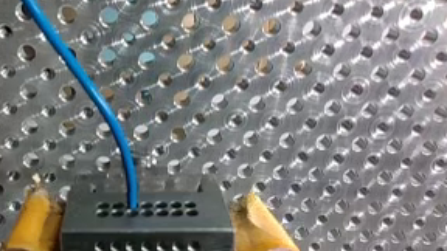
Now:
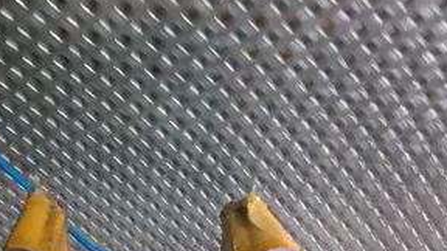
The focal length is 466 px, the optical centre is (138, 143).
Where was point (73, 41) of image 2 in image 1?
out of view
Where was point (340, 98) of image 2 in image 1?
out of view
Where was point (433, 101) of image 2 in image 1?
out of view
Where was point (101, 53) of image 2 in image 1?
out of view
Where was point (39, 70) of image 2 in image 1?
out of view
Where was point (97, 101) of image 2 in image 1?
out of view
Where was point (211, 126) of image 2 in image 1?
out of view
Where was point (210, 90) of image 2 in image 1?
out of view
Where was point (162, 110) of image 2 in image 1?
out of view
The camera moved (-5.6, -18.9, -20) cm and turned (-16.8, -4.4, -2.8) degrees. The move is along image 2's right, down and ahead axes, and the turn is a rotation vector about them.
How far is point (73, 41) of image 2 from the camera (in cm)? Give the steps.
Same point in image 1: out of view, so can't triangulate
Estimated depth ≈ 29.8 cm
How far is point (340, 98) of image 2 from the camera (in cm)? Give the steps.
Same point in image 1: out of view, so can't triangulate
Estimated depth ≈ 31.2 cm
